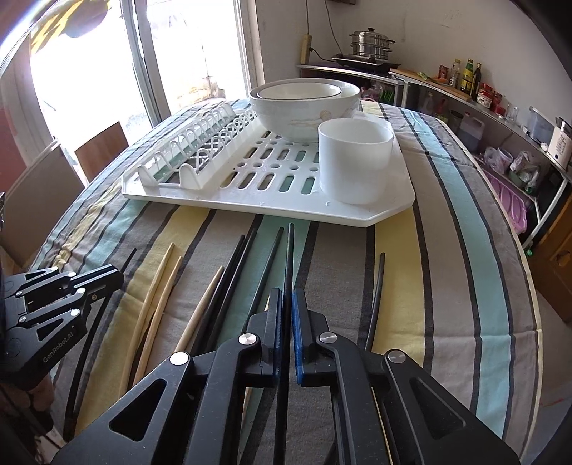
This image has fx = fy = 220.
Input: Is the white cup seen at (354, 160) at less than 8.6cm from the camera? Yes or no?
Output: No
Input: How far is the rack seen at (357, 218) from where the picture was taken? Report lengths in cm. Leave out the unit.
Output: 17.2
Input: For this image, is the spot at pixel (237, 213) less than 50cm away from the camera? Yes or no?
Output: Yes
Input: From the spot at pixel (411, 153), how far is the white cup seen at (354, 160)? Report lengths in cm. Leave out the unit.
Output: 19.4
